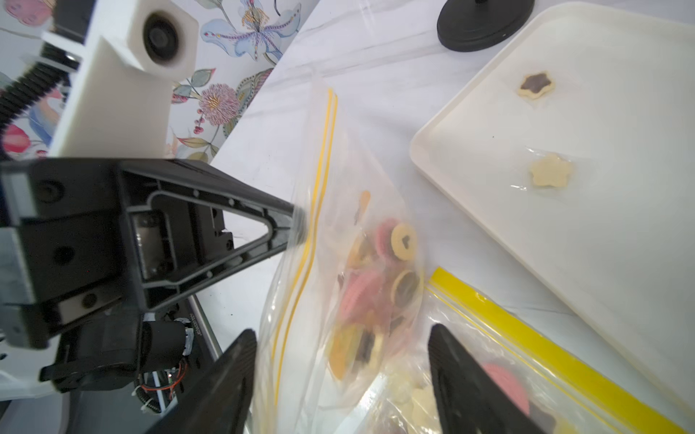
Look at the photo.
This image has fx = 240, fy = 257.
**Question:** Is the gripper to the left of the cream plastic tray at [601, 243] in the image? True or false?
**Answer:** True.

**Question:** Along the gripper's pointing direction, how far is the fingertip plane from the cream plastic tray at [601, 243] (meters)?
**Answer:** Something like 0.100m.

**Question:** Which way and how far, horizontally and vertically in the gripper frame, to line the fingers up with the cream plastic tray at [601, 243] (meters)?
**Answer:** It's 0.207m to the right and 0.022m down.

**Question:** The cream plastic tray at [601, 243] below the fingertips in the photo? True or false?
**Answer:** False.

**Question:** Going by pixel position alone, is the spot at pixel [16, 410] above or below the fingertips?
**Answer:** In the camera image, the spot at pixel [16, 410] is below the fingertips.

